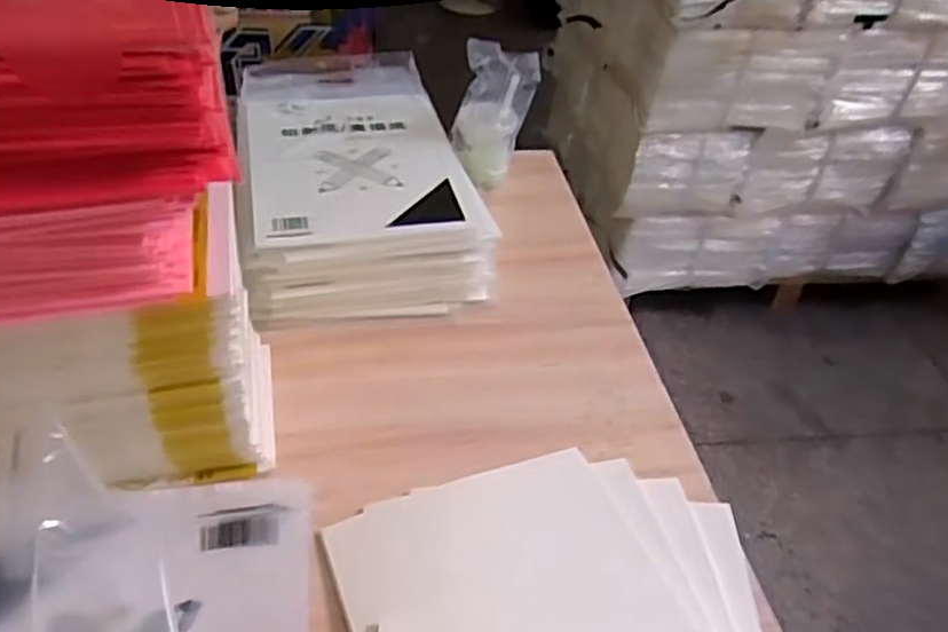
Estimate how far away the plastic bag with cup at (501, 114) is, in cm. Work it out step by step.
Edge pixels: (506, 51), (480, 189)
True size ≈ 22.7 cm
Size in pixels = √((506 - 480)² + (189 - 51)²) = 140 px
Focal length ≈ 770 px
Depth = focal length × true size / size in pixels = 770 × 22.7 / 140 = 124.8 cm
